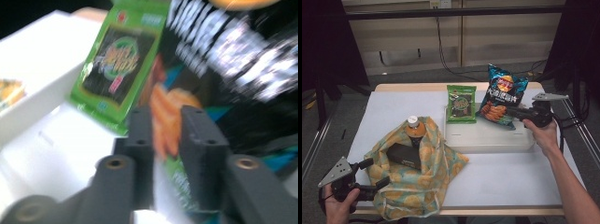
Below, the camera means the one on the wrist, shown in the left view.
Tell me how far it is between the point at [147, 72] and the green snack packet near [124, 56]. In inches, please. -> 1.8 inches
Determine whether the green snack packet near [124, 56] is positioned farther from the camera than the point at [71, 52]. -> no
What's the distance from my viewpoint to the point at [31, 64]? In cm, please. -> 43.0 centimeters
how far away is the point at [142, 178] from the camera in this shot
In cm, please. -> 7.6 centimeters
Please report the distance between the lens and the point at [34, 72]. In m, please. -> 0.406 meters
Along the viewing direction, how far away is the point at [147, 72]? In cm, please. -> 25.4 centimeters
